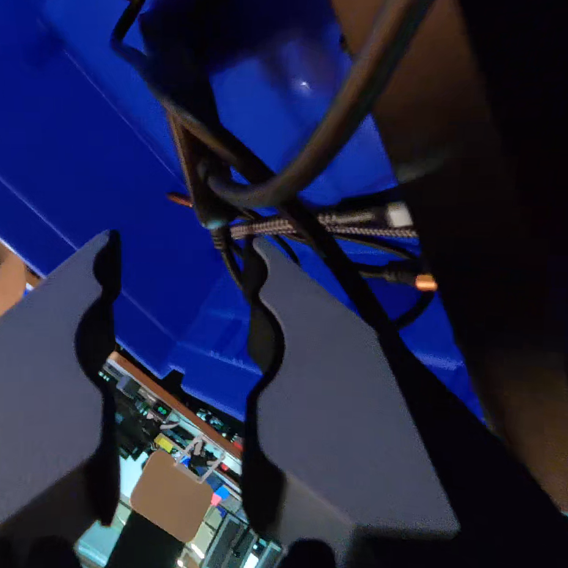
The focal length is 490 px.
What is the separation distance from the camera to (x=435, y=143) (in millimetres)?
93

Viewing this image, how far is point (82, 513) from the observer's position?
0.214 feet

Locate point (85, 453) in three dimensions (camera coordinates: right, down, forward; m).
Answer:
(-0.029, 0.025, 0.066)

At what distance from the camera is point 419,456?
78 millimetres

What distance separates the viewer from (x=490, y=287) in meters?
0.103

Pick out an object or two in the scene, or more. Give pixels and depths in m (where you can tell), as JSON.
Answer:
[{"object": "braided cable", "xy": [272, 230]}, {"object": "copper-coloured plug", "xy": [423, 282]}, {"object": "long dark hub", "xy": [486, 147], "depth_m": 0.089}]

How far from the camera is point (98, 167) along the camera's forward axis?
0.269 meters

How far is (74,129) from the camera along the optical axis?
25.7cm

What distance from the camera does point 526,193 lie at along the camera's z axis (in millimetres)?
92

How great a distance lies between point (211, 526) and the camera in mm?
4250

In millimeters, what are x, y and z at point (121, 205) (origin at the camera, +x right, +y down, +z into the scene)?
(-100, -48, 281)
